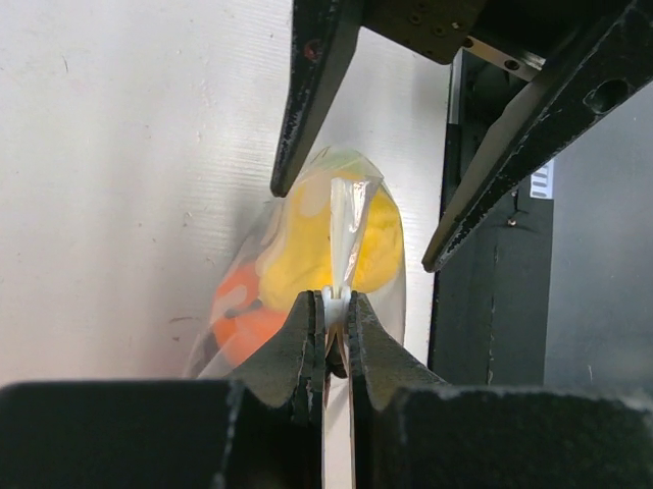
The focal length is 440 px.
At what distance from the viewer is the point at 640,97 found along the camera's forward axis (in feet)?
1.666

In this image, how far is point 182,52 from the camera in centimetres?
39.0

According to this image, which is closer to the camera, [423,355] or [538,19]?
[538,19]

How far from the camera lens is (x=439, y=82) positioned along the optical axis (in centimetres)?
45.0

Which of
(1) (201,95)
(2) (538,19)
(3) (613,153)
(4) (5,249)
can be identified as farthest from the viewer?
(3) (613,153)

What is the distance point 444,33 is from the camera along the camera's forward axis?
0.160 meters

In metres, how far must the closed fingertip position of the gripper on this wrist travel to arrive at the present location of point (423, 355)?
0.308

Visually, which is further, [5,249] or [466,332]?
[466,332]

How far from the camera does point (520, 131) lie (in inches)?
5.25

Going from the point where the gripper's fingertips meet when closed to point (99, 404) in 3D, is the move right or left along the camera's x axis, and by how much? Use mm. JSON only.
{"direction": "left", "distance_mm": 22}

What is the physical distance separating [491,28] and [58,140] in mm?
344

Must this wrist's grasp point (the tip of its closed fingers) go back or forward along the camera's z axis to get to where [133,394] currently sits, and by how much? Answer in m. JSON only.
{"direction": "back", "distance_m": 0.115}

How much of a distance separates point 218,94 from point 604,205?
0.430 meters

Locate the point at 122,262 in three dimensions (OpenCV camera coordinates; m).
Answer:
(-0.166, 0.015, 0.367)

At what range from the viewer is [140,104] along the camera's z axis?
38.0cm

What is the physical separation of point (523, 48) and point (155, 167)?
311mm

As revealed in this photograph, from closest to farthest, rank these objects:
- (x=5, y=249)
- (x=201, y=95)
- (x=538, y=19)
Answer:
(x=538, y=19) < (x=5, y=249) < (x=201, y=95)

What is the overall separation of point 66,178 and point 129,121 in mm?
68

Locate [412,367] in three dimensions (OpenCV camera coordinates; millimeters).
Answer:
(16, 23, 83)

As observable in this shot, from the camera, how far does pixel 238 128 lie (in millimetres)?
397

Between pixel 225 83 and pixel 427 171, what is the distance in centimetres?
20.8

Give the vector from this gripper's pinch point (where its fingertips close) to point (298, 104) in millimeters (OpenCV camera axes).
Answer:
(-13, -64, -9)

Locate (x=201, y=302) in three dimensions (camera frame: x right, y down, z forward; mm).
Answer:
(-106, 49, 379)

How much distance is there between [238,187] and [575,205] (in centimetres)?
36.5

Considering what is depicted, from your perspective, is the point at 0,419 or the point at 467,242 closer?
the point at 0,419

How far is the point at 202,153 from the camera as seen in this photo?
0.389m

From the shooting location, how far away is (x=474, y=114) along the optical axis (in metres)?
0.452
